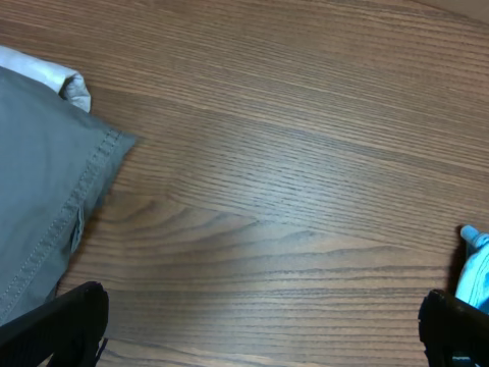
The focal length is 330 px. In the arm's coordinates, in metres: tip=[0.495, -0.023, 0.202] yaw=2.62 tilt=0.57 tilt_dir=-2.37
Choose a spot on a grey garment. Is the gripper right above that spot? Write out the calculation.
Grey garment: pixel (31, 153)
Where the gripper would land: (225, 242)
Offset right in the image ≈ -0.132 m
Offset up in the image ≈ 0.064 m
Image right, in the arm's axes = (cos(yaw), sin(yaw)) = (cos(2.62), sin(2.62)) = (-0.867, 0.498)
Image up, in the arm's axes = (-sin(yaw), cos(yaw)) = (-0.498, -0.867)
Move = offset right × image right + offset up × image up = -0.132 × (-0.867, 0.498) + 0.064 × (-0.498, -0.867) = (0.083, -0.121) m
Goal = tip + move = (0.495, -0.023) + (0.083, -0.121) = (0.578, -0.144) m
Distance to move = √(0.083² + (-0.121)²) = 0.147 m
Lined up (within 0.02 m)? 0.147 ≥ 0.02, so no
